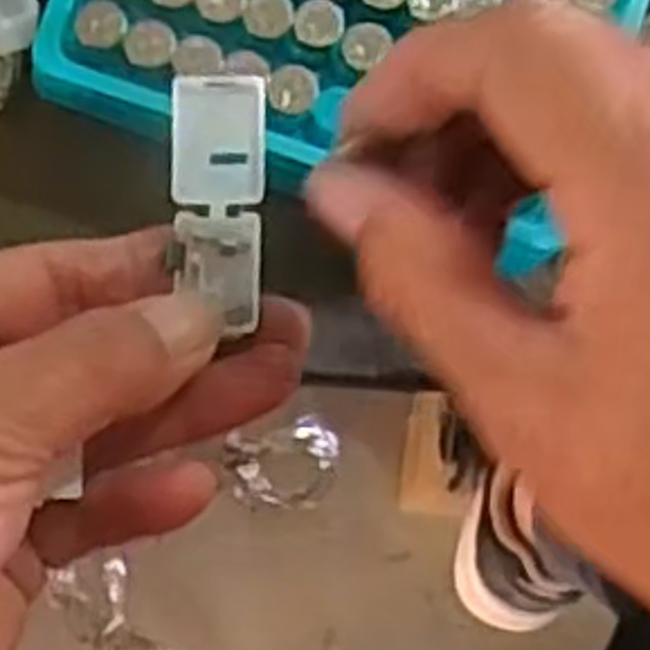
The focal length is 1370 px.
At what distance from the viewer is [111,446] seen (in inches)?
11.10

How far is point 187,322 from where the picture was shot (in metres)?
0.277

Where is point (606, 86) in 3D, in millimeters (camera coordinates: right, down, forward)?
(44, -37, 229)

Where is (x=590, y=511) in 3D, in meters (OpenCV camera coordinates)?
(0.046, 0.033, 0.244)

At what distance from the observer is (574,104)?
0.757 feet

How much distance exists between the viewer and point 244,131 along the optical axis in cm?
29.4

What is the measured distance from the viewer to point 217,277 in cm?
29.4

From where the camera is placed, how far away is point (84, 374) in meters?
0.259

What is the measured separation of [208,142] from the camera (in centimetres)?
29.3

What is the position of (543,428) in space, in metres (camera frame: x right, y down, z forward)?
(0.038, 0.018, 0.244)

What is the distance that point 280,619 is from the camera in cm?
101.9

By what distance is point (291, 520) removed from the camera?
101.8 cm
